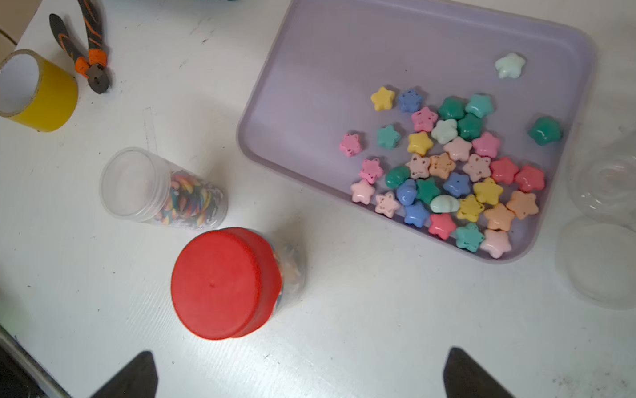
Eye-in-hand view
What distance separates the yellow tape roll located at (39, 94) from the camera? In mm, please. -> It's roughly 357mm from the lens.
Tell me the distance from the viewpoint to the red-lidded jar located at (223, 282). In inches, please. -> Its depth is about 7.4in.
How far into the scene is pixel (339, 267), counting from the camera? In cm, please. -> Roughly 30.7cm from the viewpoint.
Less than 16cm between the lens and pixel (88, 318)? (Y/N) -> N.
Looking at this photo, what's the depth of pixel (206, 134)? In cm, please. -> The depth is 35.7cm.
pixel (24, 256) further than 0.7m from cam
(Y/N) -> N.
